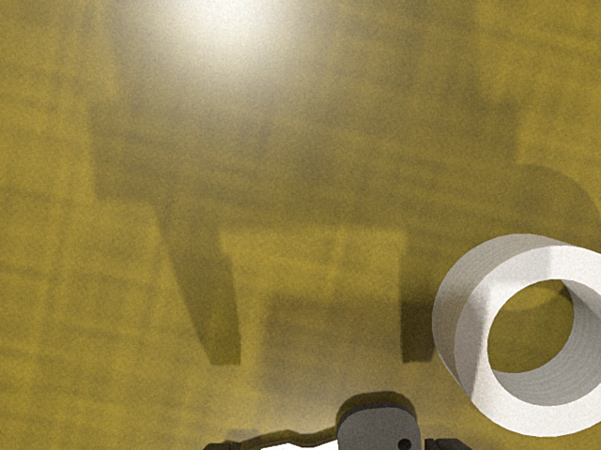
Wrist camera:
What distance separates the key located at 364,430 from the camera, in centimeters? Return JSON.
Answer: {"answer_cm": 13.8}
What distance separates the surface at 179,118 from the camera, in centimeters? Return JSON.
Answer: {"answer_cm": 13.0}
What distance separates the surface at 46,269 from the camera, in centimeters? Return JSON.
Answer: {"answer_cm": 13.4}
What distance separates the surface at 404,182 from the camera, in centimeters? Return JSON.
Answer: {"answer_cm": 13.3}
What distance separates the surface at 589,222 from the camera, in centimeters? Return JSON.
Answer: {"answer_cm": 13.5}
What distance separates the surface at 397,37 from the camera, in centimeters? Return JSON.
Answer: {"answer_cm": 12.8}
